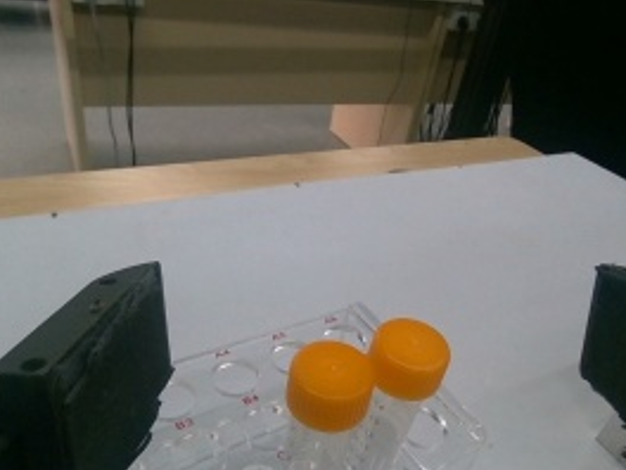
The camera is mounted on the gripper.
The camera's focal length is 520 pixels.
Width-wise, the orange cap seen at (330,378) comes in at 0.020 meters.
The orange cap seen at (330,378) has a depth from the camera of 0.122 meters.
